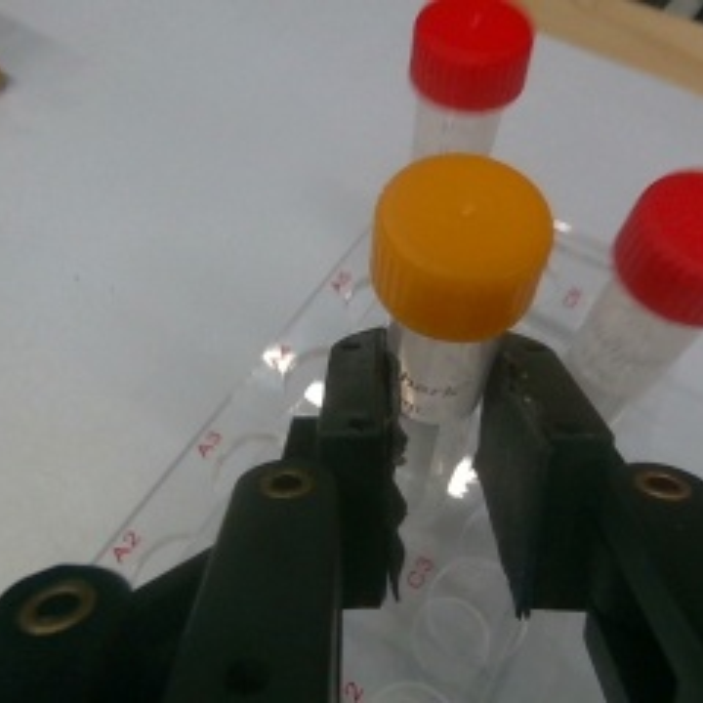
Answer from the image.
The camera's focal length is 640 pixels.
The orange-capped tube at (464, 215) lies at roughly 59 millimeters from the camera.
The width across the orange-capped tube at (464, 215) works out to 15 millimeters.
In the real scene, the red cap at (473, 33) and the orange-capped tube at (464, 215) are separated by 63 millimeters, point to point.
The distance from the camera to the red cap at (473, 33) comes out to 106 millimeters.
